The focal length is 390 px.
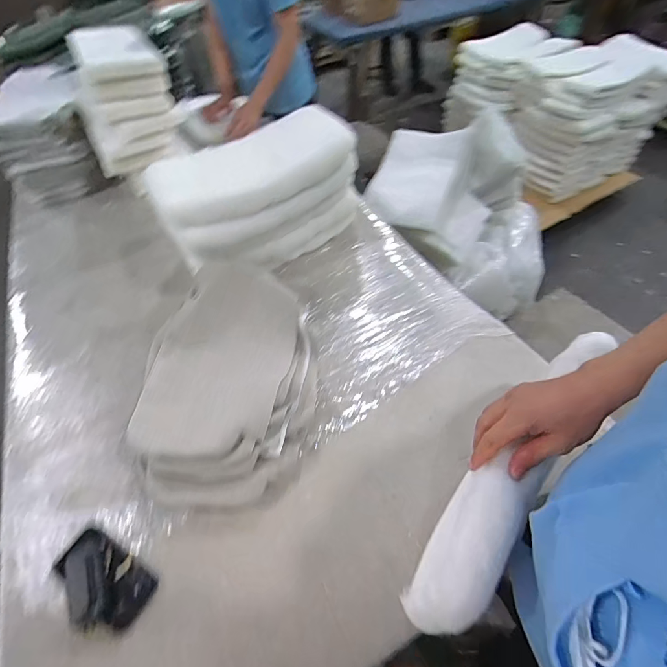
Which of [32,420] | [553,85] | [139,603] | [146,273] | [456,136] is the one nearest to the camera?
[139,603]

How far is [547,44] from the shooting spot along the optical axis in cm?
197.9

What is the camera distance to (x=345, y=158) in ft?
3.009

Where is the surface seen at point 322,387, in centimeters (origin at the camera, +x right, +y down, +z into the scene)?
(-2.2, 10.7, 76.2)

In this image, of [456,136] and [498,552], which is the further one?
[456,136]

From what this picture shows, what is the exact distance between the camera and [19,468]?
2.342 ft

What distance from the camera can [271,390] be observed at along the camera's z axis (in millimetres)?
716

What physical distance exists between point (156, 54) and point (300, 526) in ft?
4.064

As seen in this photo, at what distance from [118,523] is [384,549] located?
0.447 metres

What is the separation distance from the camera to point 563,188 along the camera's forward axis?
199.0 centimetres

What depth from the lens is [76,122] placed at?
1.229 meters

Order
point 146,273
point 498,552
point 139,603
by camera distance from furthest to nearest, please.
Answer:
1. point 146,273
2. point 139,603
3. point 498,552

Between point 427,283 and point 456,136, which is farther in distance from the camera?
point 456,136

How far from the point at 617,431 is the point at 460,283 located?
1.297 m

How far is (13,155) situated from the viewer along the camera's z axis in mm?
1138

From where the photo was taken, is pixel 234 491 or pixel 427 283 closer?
pixel 234 491

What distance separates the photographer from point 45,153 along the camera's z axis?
1.156 m

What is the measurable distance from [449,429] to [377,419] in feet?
0.427

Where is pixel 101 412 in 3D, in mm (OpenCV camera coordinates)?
(-488, 165, 810)

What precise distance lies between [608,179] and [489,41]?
1.023 m

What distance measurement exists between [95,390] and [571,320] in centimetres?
192.0

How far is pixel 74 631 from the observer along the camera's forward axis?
54.3 cm

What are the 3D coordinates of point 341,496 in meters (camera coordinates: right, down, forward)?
(0.013, 0.270, 0.638)
